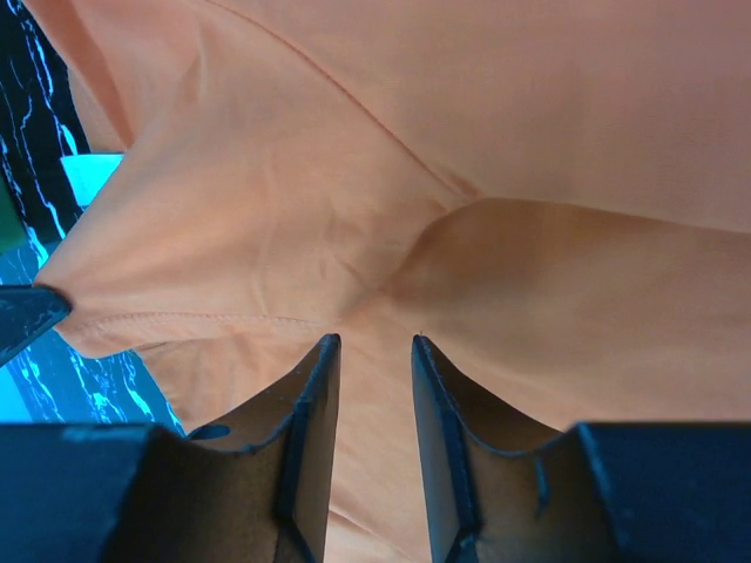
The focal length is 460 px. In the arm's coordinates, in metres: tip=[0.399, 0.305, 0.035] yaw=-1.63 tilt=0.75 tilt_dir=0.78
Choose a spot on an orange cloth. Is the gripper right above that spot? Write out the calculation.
Orange cloth: pixel (509, 181)
Spot straight below the gripper: (410, 320)
Error right in the image ≈ 0.033 m
Error up in the image ≈ 0.053 m
Image right, in the arm's axes = (cos(yaw), sin(yaw)) = (cos(-1.63), sin(-1.63)) = (-0.059, -0.998)
Image up, in the arm's axes = (-sin(yaw), cos(yaw)) = (0.998, -0.059)
Move = error right × image right + error up × image up = 0.033 × (-0.059, -0.998) + 0.053 × (0.998, -0.059) = (0.051, -0.036) m
Target = tip + move = (0.399, 0.305) + (0.051, -0.036) = (0.450, 0.269) m
Distance to move = √(0.051² + (-0.036)²) = 0.062 m
Lined up (within 0.02 m)? 0.062 ≥ 0.02, so no
